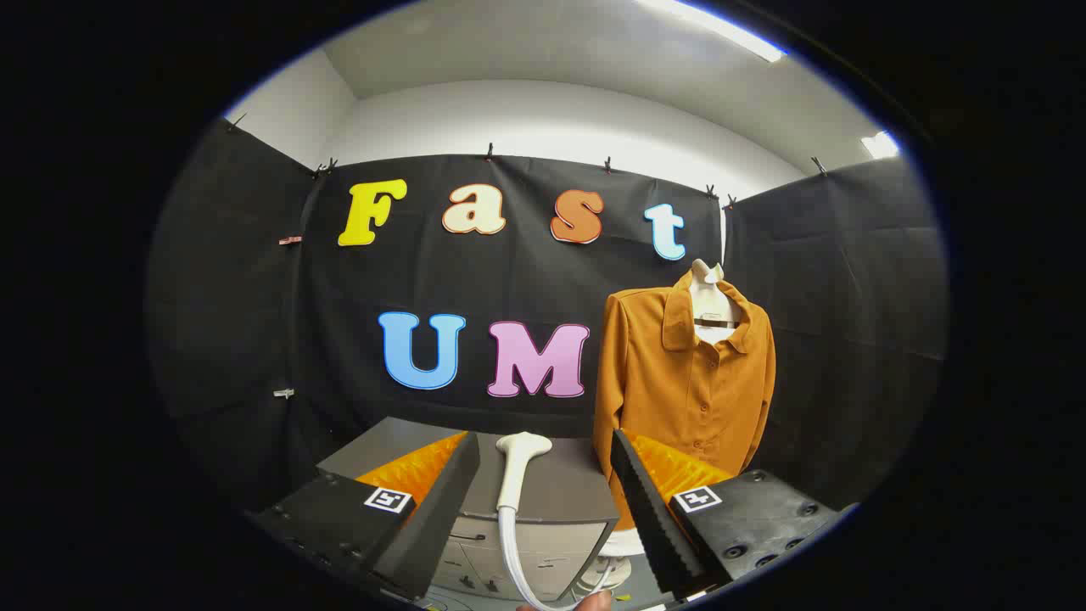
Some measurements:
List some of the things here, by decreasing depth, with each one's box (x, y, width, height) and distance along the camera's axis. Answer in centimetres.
black curtain: [298, 155, 423, 282]; 105.2 cm
pink letter M: [488, 322, 101, 76]; 97.6 cm
cream letter a: [442, 183, 64, 51]; 93.5 cm
blue letter U: [378, 312, 88, 78]; 87.5 cm
yellow letter F: [338, 179, 68, 67]; 81.5 cm
white clothes hanger: [690, 259, 52, 85]; 48.5 cm
orange shirt: [593, 272, 182, 258]; 46.6 cm

